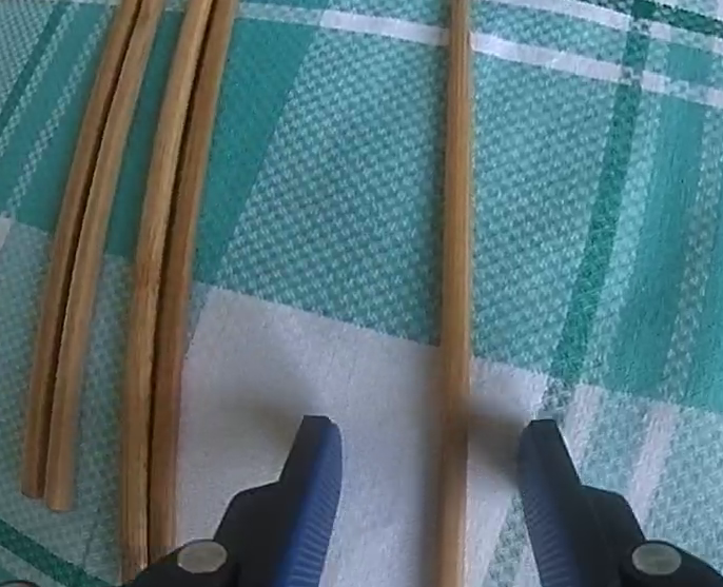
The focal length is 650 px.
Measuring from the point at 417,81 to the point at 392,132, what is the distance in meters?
0.015

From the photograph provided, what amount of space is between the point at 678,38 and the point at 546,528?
0.394 ft

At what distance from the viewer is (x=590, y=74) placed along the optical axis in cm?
14.0

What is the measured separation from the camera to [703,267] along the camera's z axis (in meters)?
0.124

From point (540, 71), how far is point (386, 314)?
0.068 metres

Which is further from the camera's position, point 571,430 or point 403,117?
point 403,117

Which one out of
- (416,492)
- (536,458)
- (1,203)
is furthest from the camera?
(1,203)

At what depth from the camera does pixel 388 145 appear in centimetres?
14.5

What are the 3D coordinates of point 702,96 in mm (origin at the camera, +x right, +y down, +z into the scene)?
(80, -47, 133)

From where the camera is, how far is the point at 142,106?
0.162 m

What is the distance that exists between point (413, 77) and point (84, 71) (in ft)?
0.321

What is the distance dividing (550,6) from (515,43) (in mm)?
15

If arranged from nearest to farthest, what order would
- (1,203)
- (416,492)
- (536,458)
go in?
(536,458) → (416,492) → (1,203)

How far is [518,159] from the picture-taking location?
0.456 ft

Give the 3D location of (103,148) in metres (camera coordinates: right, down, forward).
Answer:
(-0.067, -0.037, 0.156)

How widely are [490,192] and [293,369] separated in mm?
57

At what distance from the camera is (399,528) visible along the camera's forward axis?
12.6cm

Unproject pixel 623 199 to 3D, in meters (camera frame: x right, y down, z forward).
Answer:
(0.057, -0.020, 0.131)

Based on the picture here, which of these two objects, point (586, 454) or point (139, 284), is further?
point (139, 284)

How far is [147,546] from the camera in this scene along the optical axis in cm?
13.3

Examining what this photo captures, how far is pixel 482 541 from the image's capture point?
0.399 ft

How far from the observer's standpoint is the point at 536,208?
0.135m

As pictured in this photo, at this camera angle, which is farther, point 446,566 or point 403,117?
point 403,117
